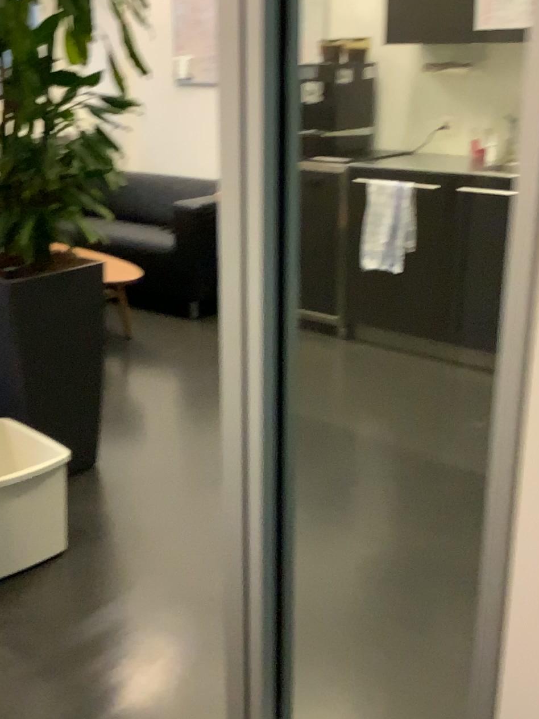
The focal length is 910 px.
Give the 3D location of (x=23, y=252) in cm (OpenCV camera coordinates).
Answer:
(-76, -33, 280)

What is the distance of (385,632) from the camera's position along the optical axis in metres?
2.33

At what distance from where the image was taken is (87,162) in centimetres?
277

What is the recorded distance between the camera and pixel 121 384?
4.03m

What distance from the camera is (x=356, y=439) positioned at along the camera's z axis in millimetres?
3451

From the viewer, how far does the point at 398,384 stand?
4.00 metres

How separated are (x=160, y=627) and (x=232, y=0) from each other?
5.20 ft

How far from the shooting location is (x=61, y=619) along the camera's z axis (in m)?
2.34

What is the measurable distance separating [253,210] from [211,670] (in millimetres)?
1240

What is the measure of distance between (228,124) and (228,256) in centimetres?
22

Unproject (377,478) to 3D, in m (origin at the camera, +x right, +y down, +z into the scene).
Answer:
(0.37, 0.41, 3.16)

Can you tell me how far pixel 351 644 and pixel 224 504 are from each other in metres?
0.76

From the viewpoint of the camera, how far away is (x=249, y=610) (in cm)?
163

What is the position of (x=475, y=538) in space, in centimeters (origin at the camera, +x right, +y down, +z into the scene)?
(61, 53, 275)

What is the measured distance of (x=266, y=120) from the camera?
1336 millimetres

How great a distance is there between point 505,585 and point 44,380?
2.04 meters

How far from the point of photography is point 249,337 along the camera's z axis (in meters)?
1.47
